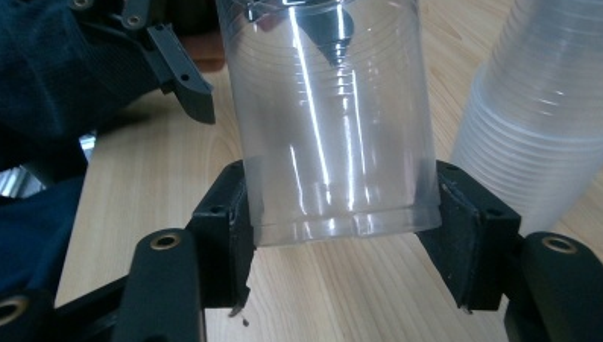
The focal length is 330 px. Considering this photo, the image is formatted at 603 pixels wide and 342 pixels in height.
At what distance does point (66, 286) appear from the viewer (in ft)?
0.761

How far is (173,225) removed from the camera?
0.822 feet

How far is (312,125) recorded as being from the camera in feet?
0.265

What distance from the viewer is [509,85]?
0.471 feet

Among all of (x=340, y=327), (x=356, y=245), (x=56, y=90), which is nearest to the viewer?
(x=340, y=327)

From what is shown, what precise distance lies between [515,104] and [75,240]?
0.304 metres

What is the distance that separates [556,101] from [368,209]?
0.347 feet

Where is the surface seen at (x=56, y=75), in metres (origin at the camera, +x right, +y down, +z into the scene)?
(-0.197, -0.077, 0.266)

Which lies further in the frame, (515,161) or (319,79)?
(515,161)

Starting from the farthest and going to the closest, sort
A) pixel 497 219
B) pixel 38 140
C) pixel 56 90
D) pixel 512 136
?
pixel 38 140 → pixel 56 90 → pixel 512 136 → pixel 497 219

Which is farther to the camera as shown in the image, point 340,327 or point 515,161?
point 340,327

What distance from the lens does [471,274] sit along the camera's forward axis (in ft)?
0.250

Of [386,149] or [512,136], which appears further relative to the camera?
[512,136]

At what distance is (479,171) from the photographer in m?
0.179

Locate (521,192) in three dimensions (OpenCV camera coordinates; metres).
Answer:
(0.114, 0.011, 0.169)

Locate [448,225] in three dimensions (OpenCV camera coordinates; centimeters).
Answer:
(3.8, 1.4, 8.5)

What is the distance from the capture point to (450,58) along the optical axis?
338 mm

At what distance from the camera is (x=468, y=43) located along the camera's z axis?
35.1 centimetres

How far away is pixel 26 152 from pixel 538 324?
0.416 meters

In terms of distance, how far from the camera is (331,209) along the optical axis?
8.1 centimetres

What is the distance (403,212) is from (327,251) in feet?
0.474

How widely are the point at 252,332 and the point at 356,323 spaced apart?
60mm

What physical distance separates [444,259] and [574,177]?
0.379 feet
